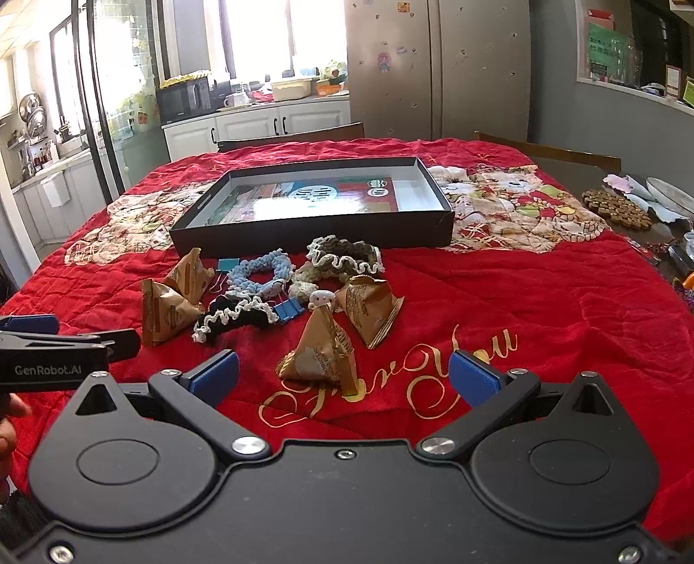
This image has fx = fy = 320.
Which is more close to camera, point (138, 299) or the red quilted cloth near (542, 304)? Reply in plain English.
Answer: The closer one is the red quilted cloth near (542, 304).
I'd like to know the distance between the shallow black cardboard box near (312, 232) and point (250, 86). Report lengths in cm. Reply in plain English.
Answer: ~217.1 centimeters
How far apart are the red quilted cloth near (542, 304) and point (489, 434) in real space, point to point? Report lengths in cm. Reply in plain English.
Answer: Roughly 23.8 centimeters in a straight line.
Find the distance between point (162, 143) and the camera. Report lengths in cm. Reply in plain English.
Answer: It's roughly 203.1 centimeters from the lens.
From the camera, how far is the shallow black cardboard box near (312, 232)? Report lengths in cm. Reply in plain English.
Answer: Around 33.3 centimeters.
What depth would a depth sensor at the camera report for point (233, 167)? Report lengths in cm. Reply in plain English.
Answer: 65.3 centimeters, roughly.
